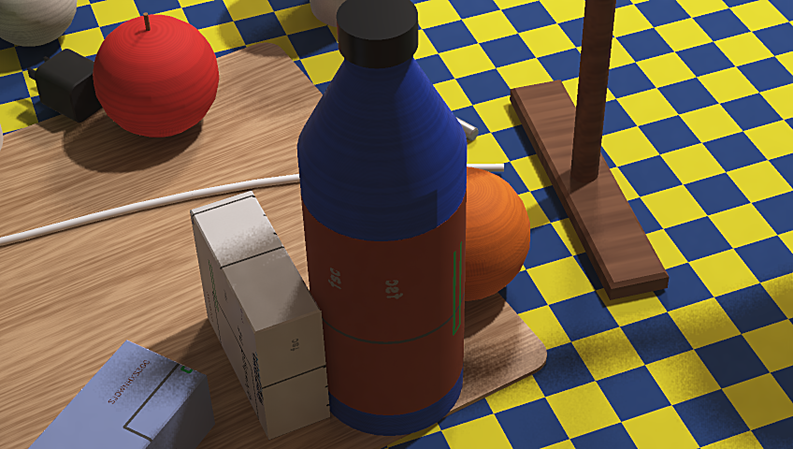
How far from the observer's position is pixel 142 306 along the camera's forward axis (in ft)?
2.314

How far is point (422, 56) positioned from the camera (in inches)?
33.38

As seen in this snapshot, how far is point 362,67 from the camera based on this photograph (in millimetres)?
527

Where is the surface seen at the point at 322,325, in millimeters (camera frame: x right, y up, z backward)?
(-32, -43, -609)

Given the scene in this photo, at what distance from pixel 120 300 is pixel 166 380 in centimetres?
9.6

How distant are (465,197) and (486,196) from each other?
3.61 inches

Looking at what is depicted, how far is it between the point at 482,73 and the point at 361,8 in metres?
0.314

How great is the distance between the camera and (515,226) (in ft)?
2.204

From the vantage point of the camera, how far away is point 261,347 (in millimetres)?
601

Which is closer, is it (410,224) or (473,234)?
(410,224)

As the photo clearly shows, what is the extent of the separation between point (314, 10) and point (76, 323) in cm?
27.2

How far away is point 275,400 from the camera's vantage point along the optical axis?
62.8 centimetres

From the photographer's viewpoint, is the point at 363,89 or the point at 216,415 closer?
the point at 363,89

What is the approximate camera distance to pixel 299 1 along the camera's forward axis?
0.890m

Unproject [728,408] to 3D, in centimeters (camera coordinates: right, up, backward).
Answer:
(15.2, -8.4, -65.6)

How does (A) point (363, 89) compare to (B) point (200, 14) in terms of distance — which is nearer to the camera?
(A) point (363, 89)

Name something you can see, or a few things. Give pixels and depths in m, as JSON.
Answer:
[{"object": "box", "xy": [262, 313], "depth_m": 0.601}]

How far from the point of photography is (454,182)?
1.831 ft
